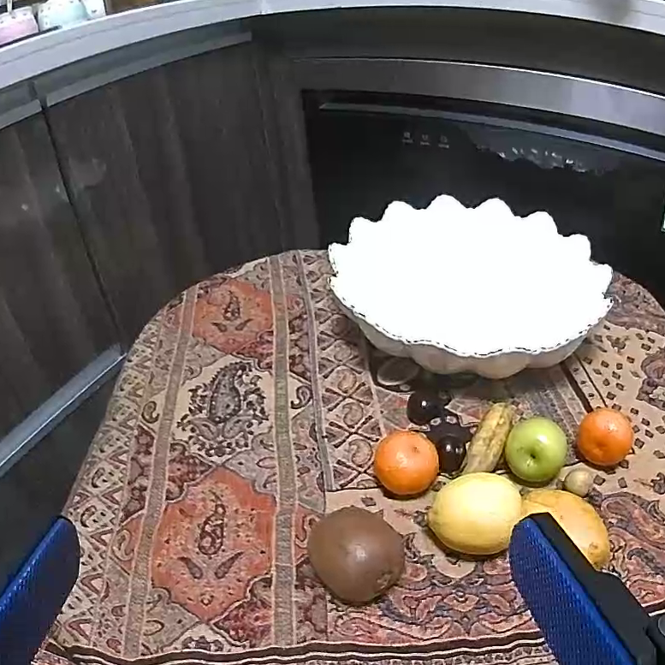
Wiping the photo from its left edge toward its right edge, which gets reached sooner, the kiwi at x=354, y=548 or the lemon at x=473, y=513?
the kiwi

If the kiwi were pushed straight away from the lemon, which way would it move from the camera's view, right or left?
left

